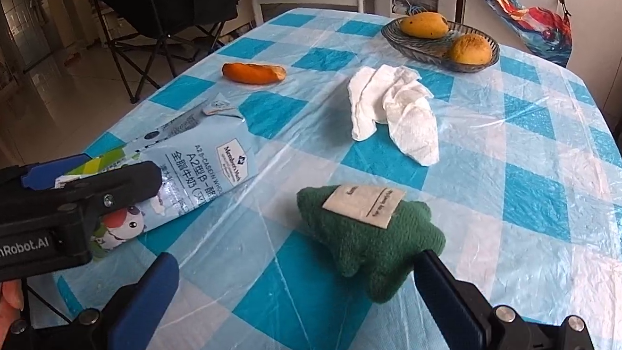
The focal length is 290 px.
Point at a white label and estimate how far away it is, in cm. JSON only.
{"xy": [374, 206], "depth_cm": 12.5}
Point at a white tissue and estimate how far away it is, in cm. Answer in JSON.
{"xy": [390, 95], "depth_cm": 21.8}
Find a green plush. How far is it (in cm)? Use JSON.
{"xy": [358, 246], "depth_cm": 11.5}
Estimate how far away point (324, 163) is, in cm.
18.5
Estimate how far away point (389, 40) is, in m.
0.28
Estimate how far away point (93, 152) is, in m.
0.22
